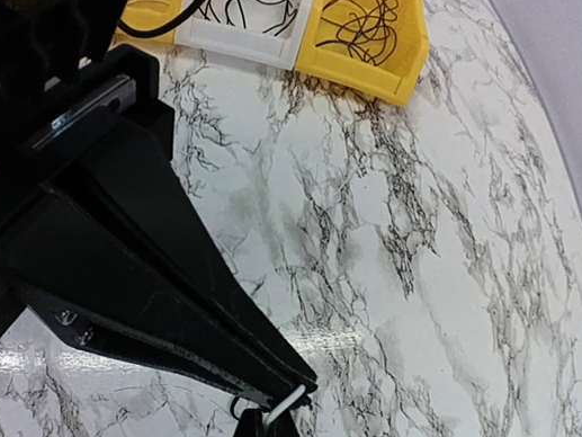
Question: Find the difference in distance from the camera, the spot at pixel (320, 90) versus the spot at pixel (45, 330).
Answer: Approx. 0.132 meters

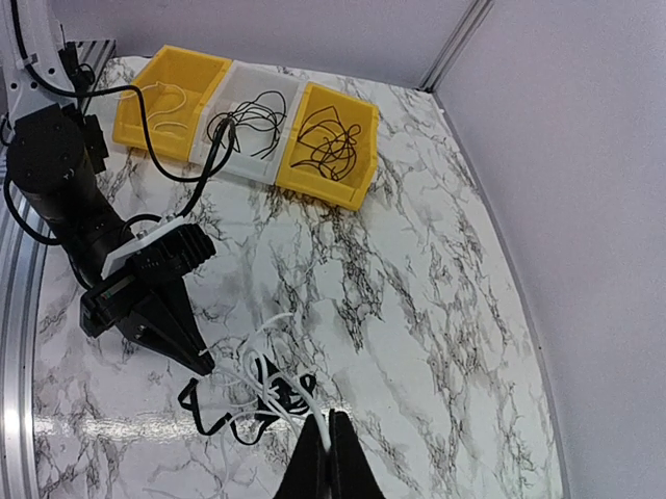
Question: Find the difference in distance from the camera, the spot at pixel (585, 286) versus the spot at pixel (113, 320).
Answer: Approx. 0.237 meters

